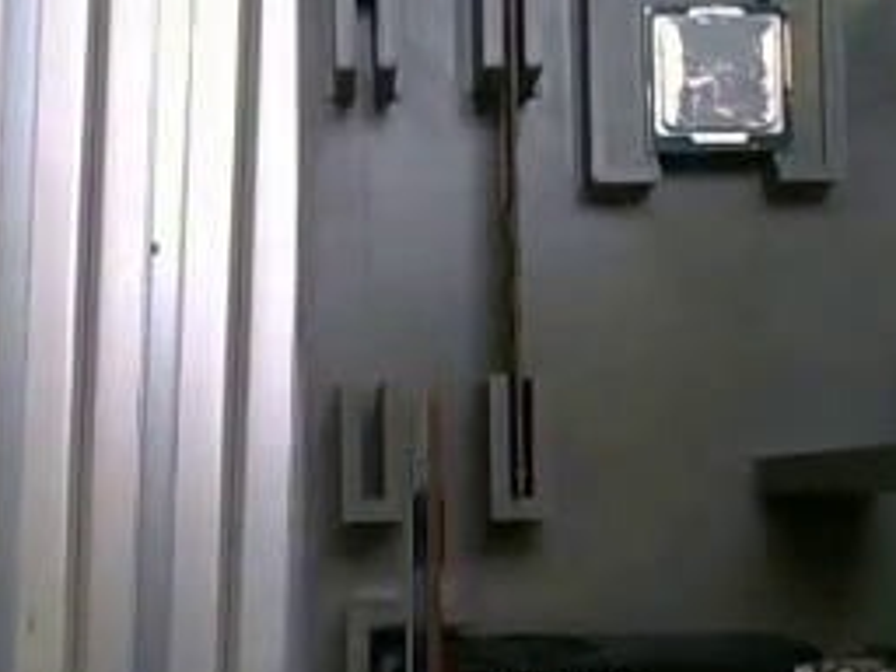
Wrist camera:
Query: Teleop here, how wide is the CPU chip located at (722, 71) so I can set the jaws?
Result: approximately 3.5 centimeters
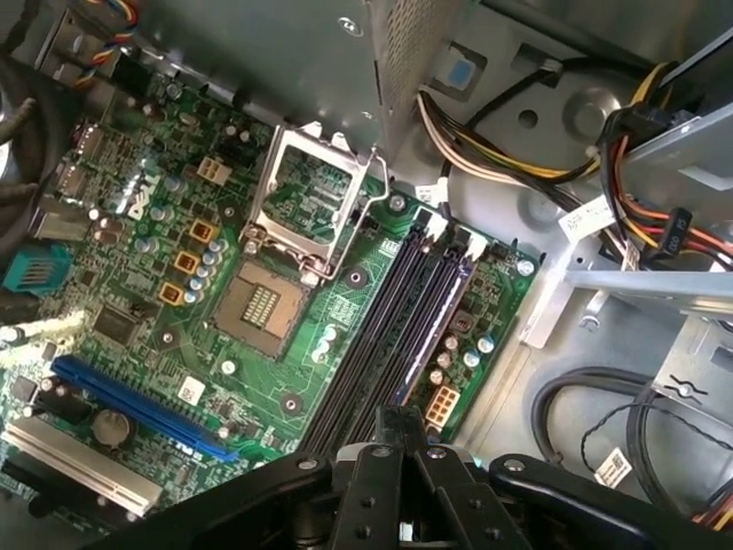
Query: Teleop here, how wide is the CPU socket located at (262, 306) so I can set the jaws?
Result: approximately 4.0 centimeters
